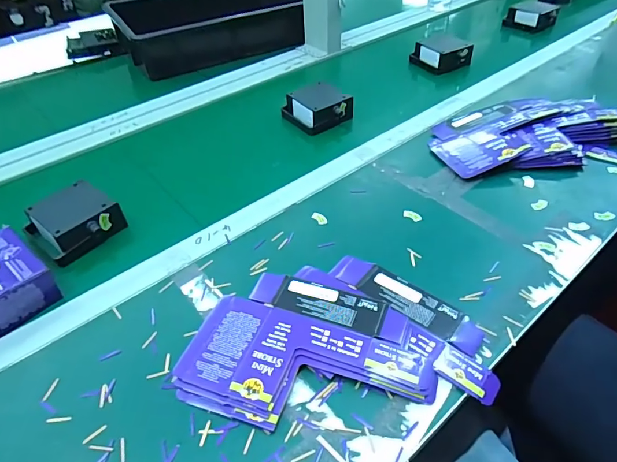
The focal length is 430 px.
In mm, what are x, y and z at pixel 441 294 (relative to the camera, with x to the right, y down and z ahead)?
(138, 66, 440)

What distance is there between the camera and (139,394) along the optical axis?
1.238ft

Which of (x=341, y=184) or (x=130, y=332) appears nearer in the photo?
(x=130, y=332)

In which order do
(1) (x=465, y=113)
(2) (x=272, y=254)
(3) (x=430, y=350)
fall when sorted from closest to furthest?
1. (3) (x=430, y=350)
2. (2) (x=272, y=254)
3. (1) (x=465, y=113)

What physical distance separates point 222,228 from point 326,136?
279mm

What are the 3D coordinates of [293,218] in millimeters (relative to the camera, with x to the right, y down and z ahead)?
(-19, -16, 540)

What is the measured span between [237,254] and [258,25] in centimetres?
61.3

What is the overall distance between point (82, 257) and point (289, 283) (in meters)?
0.263

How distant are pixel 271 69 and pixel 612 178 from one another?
63.8 centimetres

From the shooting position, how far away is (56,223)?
505mm

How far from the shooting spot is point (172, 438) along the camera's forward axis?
13.76 inches

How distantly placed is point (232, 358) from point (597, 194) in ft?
1.635

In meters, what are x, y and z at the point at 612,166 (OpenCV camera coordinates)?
(0.421, -0.090, 0.586)

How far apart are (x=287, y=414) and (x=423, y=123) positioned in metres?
0.502

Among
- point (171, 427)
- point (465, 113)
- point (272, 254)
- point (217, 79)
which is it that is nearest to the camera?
point (171, 427)

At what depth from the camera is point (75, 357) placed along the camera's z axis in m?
0.406

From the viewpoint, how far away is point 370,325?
40.2 cm

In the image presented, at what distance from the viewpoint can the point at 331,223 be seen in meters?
0.529

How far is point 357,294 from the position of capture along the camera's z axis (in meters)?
0.432

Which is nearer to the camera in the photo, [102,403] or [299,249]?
[102,403]

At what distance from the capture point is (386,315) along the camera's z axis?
16.16 inches

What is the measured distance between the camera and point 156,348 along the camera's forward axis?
1.348 feet

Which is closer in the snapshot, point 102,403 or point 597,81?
point 102,403
